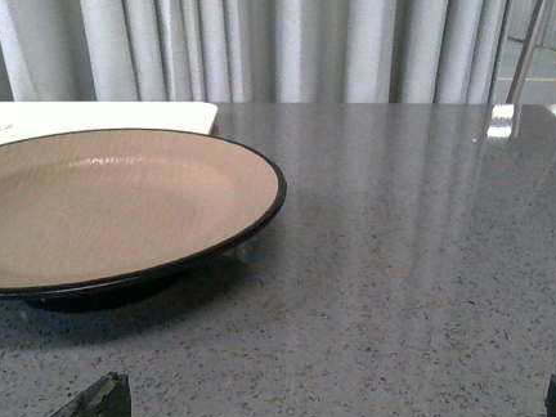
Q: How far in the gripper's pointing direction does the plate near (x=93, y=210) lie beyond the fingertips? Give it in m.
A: 0.234 m from the fingertips.
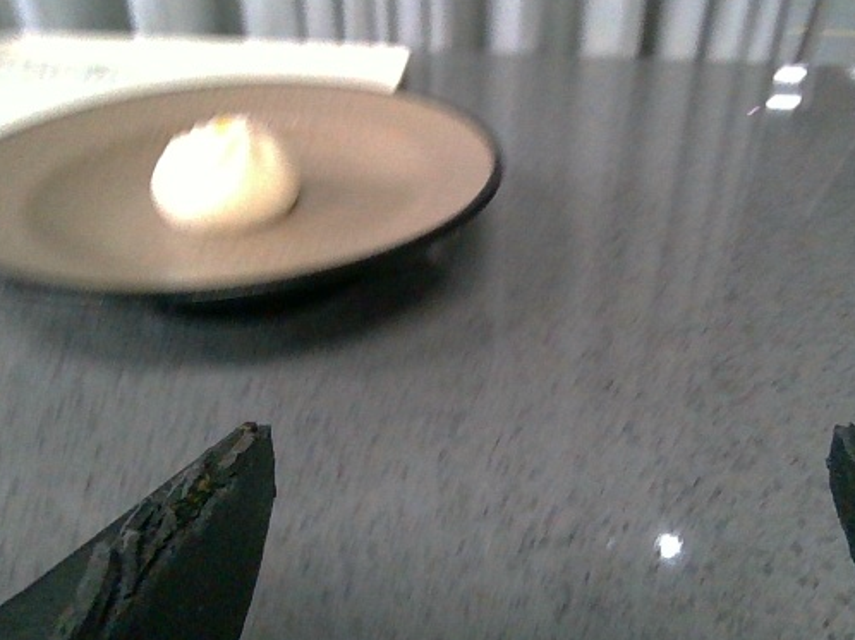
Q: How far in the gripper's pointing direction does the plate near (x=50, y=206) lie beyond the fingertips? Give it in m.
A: 0.186 m from the fingertips.
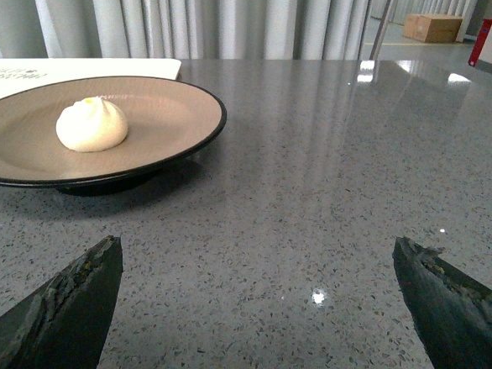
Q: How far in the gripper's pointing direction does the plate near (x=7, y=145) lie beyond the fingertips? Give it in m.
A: 0.176 m from the fingertips.
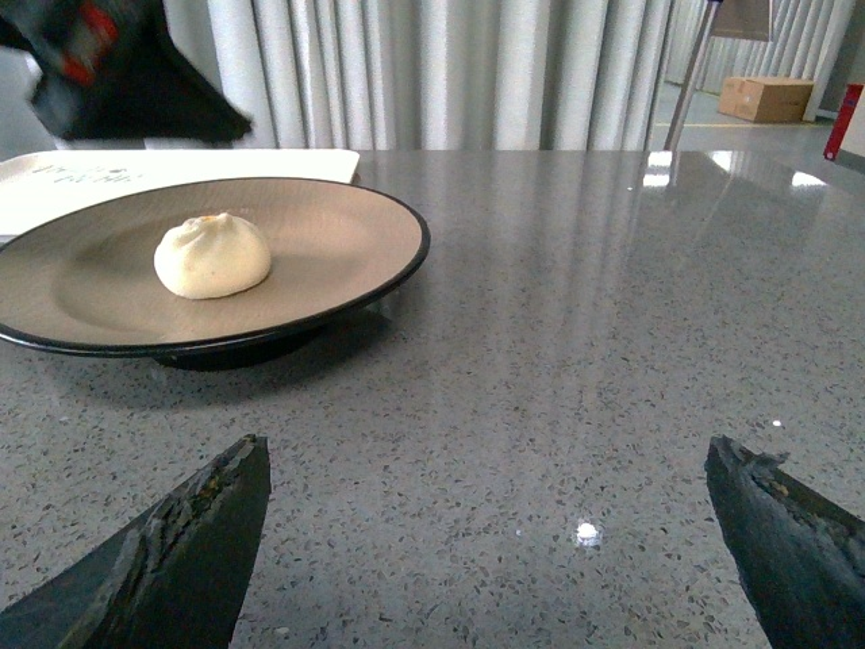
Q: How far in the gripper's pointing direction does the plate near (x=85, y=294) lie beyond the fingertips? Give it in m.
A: 0.173 m from the fingertips.
